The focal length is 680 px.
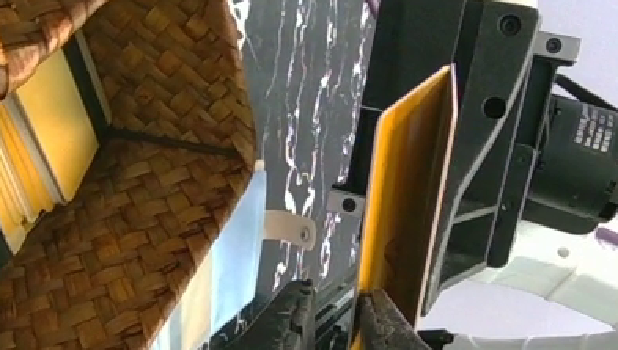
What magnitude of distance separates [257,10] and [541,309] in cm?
63.0

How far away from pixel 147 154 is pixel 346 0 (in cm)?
33.4

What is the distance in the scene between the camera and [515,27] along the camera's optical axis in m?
0.247

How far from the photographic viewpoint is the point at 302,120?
20.89 inches

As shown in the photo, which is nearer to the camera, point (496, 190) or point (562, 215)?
point (496, 190)

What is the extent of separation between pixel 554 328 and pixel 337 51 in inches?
20.52

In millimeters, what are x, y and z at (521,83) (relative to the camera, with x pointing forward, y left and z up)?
(250, -79, 34)

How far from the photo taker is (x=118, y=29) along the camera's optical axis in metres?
0.264

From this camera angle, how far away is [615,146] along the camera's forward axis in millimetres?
321

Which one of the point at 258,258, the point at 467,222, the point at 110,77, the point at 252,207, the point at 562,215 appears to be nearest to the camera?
the point at 467,222

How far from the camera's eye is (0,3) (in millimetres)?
176

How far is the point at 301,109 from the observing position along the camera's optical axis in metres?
0.526

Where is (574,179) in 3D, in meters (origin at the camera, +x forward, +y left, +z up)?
(0.324, -0.130, -0.002)

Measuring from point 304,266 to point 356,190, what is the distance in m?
0.320

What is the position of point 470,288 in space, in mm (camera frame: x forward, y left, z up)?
(915, -223, -155)

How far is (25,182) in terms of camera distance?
0.796 ft

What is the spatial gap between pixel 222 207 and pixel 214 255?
154mm

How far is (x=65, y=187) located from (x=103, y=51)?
5.7 cm

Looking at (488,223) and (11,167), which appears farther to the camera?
(488,223)

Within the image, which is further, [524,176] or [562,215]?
[562,215]

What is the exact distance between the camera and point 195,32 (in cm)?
24.8

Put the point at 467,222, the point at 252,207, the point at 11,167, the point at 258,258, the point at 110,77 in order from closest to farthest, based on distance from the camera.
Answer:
1. the point at 11,167
2. the point at 467,222
3. the point at 110,77
4. the point at 252,207
5. the point at 258,258

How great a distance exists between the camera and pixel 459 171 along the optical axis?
0.722ft
